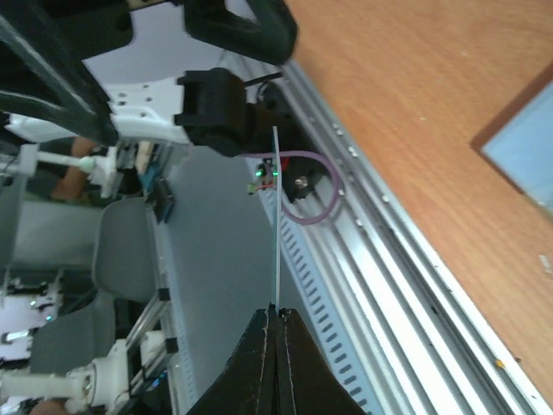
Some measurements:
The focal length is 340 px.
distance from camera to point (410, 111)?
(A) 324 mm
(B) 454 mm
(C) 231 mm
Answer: (A)
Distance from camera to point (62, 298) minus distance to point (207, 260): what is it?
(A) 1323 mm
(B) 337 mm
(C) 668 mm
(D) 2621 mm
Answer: (D)
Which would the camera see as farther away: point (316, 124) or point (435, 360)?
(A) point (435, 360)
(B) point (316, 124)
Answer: (B)
